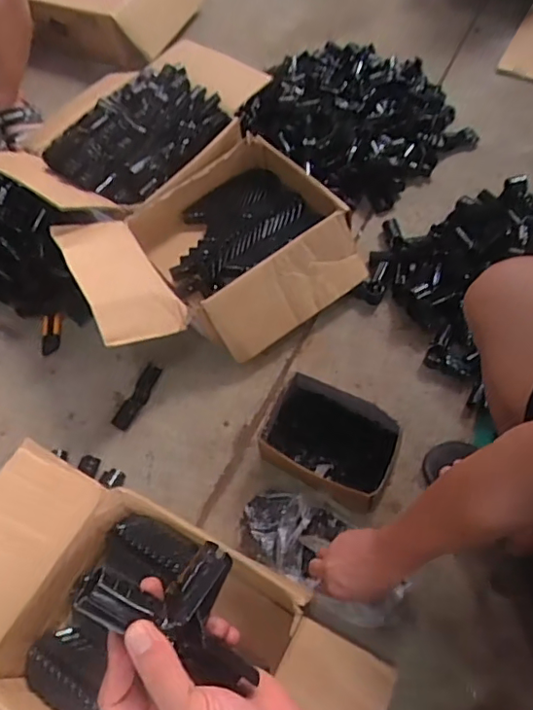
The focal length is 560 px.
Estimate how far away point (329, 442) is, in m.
0.821
